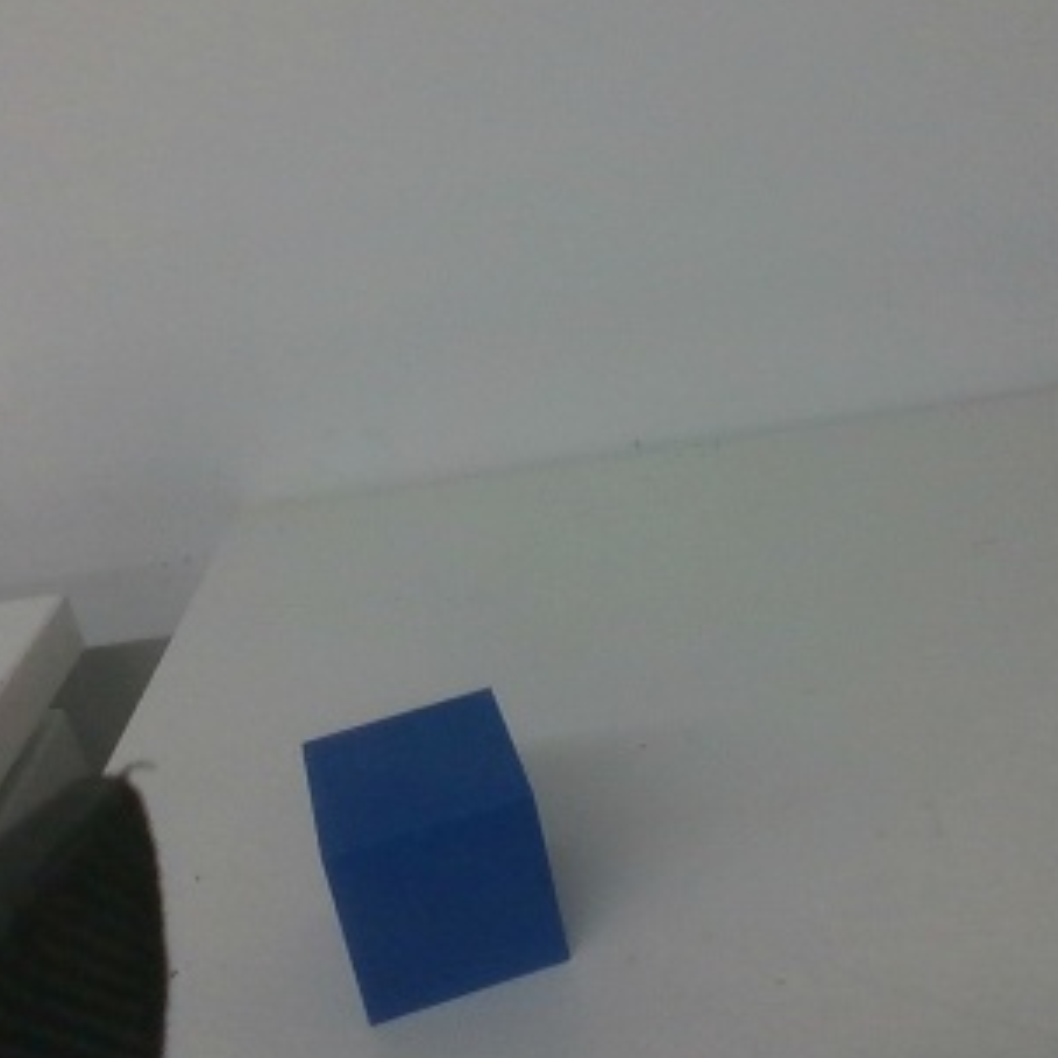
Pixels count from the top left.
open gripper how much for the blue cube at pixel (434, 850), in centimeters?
4.9 cm or so.
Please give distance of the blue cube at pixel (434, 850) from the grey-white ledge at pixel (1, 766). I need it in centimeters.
Straight line: 26.0 cm.
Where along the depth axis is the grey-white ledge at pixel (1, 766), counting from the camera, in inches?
21.8 in from the camera.
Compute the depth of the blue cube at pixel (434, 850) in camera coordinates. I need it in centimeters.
Close to 35.9 cm.
